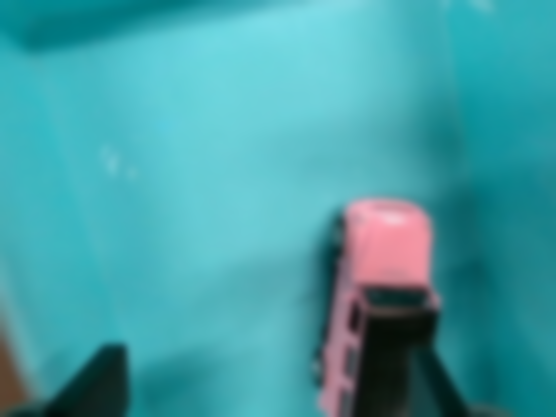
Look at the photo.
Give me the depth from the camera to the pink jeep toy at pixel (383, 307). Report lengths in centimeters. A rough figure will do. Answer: approximately 22 cm
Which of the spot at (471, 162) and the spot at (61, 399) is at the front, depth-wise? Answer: the spot at (61, 399)
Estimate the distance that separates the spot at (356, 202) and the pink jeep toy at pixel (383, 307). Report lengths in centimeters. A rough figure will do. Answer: approximately 6 cm
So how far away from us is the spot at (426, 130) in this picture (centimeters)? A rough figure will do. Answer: approximately 25 cm
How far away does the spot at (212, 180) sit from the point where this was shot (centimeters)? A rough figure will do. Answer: approximately 24 cm
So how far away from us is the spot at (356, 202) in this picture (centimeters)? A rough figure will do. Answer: approximately 25 cm
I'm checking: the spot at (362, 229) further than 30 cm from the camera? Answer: nope
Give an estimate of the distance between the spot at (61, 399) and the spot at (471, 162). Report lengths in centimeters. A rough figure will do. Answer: approximately 22 cm
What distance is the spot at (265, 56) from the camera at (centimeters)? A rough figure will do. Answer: approximately 23 cm
